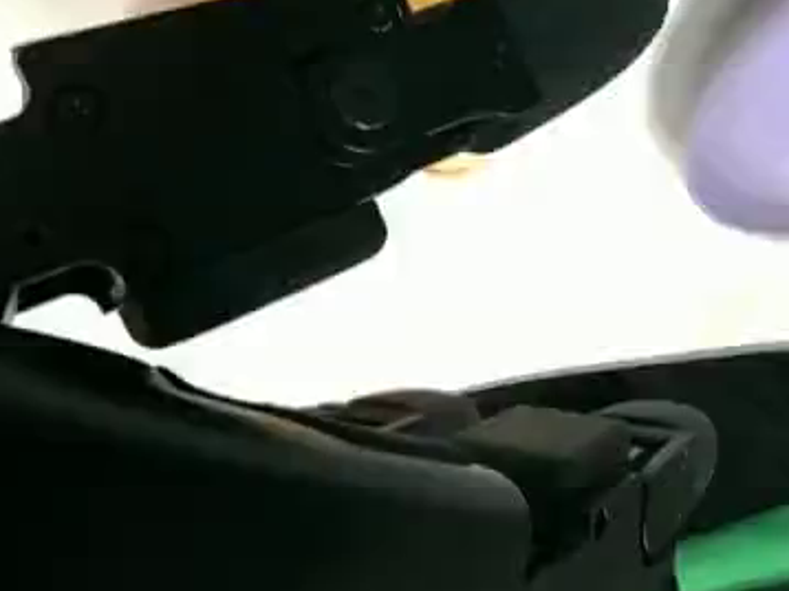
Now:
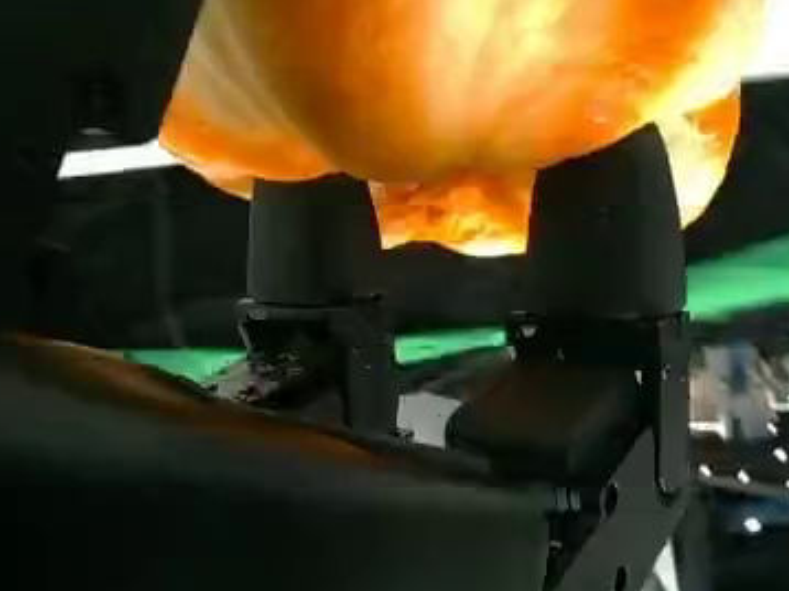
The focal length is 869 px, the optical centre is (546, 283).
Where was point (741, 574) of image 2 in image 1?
out of view
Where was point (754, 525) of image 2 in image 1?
out of view
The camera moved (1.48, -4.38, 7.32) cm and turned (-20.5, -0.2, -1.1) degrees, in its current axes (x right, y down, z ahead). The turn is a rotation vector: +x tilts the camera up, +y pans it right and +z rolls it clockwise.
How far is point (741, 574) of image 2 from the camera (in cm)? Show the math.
In image 1: out of view, so can't triangulate
Depth by eye ~ 474.3 cm
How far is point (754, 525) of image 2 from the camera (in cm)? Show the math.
In image 1: out of view, so can't triangulate
Depth by eye ~ 479.9 cm
